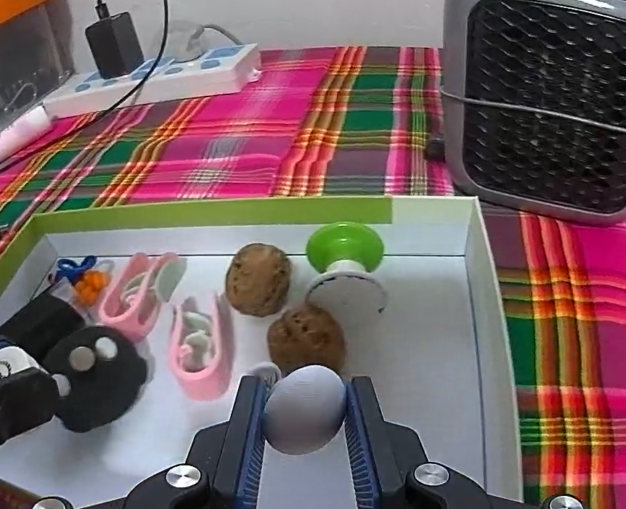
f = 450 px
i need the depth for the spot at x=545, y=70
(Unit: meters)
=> 0.166 meters
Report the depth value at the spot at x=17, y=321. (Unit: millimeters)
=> 172 millimeters
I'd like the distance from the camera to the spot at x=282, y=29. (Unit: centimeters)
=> 51.1 centimeters
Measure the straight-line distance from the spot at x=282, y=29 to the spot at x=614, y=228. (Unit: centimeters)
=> 45.1 centimeters
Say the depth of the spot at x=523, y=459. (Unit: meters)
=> 0.133 meters
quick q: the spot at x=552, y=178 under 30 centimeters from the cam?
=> Yes
